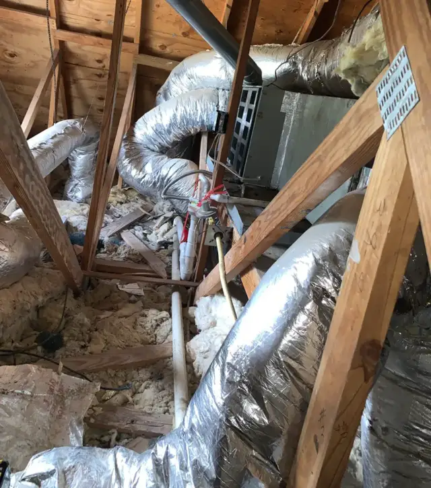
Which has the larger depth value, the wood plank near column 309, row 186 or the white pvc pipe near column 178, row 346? white pvc pipe
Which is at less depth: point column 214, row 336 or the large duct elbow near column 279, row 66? point column 214, row 336
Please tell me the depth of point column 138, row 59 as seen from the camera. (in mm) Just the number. 3755
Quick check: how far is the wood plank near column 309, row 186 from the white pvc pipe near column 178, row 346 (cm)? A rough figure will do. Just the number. 107
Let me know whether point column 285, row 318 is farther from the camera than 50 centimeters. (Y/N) Y
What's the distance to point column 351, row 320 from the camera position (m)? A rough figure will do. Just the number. 1.16
